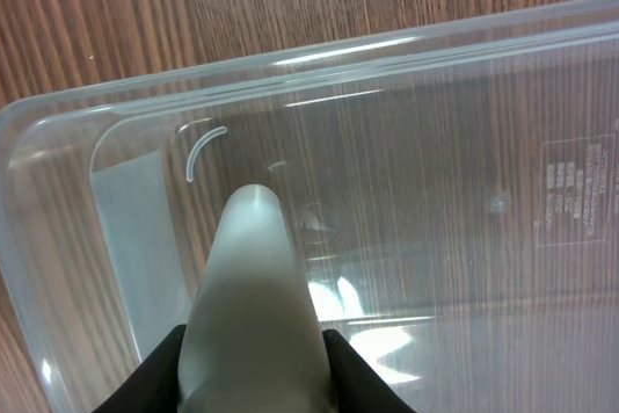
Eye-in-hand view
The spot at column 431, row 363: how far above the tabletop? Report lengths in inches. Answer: around 0.0 in
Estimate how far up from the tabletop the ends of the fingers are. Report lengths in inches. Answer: around 3.7 in
